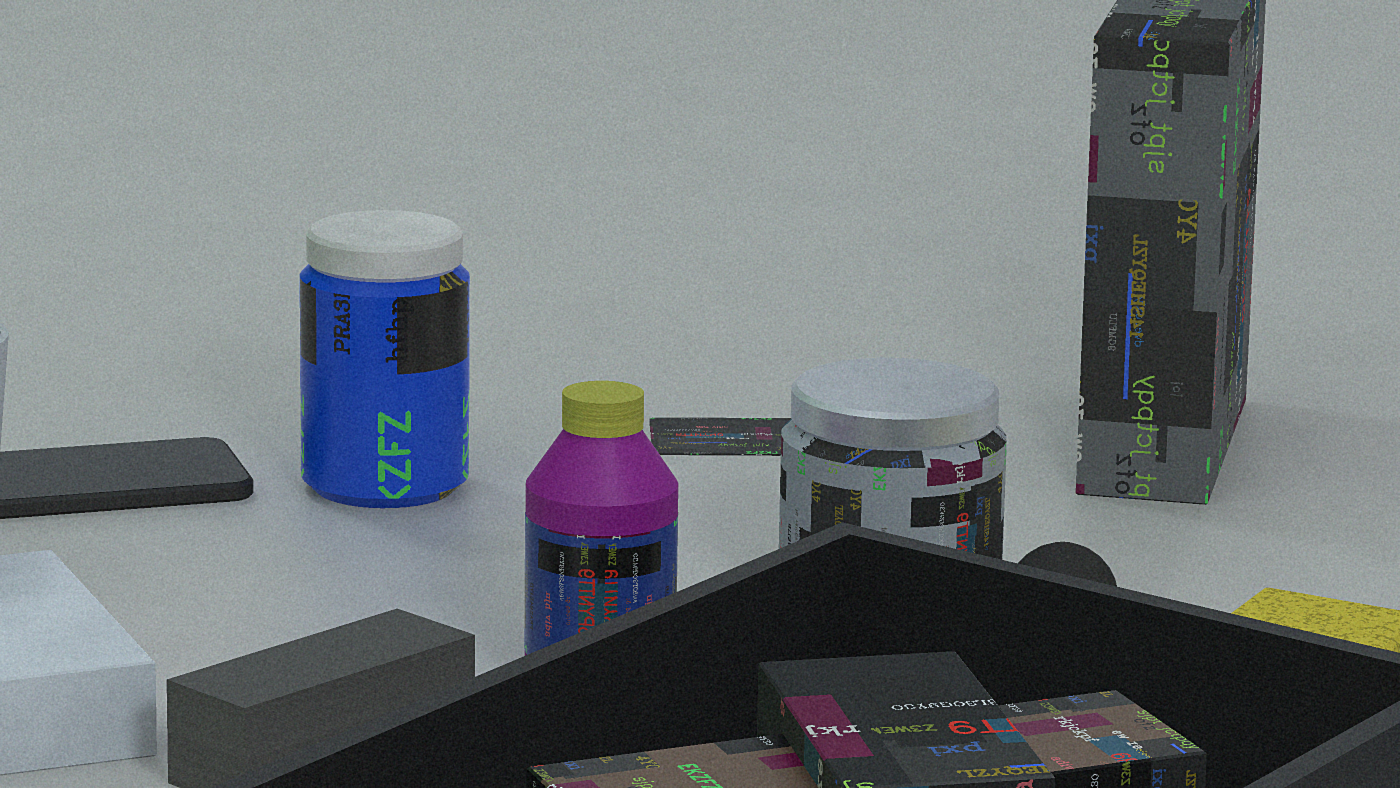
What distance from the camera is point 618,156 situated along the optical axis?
2640mm

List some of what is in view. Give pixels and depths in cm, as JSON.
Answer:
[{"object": "card", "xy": [717, 436], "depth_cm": 214.4}, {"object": "block", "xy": [306, 693], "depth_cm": 171.5}]

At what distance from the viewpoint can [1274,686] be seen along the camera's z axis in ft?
5.512

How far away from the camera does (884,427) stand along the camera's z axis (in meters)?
1.845

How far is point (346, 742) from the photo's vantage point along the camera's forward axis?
61.40 inches

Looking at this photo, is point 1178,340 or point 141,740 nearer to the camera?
point 141,740

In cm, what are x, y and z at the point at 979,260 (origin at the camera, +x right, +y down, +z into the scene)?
(13.8, -6.6, 244.3)

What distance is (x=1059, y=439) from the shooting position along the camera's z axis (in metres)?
2.151

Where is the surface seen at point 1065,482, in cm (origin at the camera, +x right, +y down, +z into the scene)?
(15.5, 3.7, 209.1)

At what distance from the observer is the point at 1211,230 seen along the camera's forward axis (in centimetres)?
203.0

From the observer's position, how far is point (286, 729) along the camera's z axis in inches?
67.37

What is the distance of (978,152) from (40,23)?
2.020 feet

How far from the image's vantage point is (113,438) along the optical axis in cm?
212.9

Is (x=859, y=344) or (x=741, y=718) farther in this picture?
(x=859, y=344)

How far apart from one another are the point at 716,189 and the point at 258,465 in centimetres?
53.6

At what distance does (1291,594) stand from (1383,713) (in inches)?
10.05

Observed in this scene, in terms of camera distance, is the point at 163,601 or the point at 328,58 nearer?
the point at 163,601

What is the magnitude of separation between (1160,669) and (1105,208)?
1.222 ft
